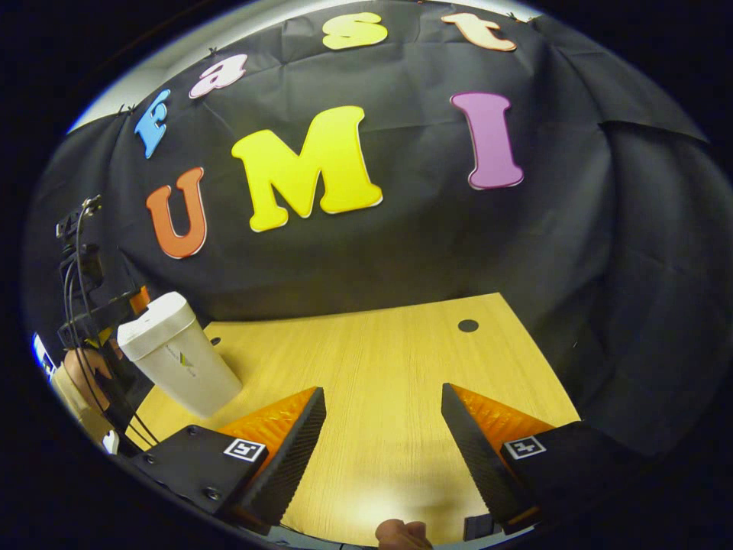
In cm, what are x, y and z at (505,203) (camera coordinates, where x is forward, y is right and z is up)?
(53.3, 35.1, 21.3)

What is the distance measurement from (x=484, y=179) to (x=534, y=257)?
0.978 feet

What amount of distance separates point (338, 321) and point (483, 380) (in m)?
0.467

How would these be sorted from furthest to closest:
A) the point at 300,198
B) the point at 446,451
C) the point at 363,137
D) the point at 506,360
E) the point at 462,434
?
1. the point at 300,198
2. the point at 363,137
3. the point at 506,360
4. the point at 446,451
5. the point at 462,434

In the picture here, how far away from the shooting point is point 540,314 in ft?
2.137

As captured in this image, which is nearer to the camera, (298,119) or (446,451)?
(446,451)

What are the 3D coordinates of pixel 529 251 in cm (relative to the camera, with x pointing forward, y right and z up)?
(58.9, 46.4, 8.1)

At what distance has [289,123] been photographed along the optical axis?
489 mm

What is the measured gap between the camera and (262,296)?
0.744 m

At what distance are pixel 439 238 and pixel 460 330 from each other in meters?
0.275

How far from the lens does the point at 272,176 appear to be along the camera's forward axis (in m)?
0.552

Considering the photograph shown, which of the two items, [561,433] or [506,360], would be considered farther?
[506,360]

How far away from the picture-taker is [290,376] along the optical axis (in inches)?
21.35

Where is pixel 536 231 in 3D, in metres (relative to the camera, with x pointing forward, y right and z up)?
(0.555, 0.469, 0.146)

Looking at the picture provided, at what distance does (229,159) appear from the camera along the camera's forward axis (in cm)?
53.9

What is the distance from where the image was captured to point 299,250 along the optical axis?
645 mm

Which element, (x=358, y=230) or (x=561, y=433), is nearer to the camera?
(x=561, y=433)

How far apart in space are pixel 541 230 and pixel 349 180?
0.541 m

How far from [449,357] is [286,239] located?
528 millimetres

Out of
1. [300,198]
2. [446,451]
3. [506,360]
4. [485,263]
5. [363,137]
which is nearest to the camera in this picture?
[446,451]

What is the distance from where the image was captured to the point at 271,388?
0.509 metres

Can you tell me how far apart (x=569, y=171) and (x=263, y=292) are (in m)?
1.012

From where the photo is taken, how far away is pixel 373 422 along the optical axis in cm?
38.2
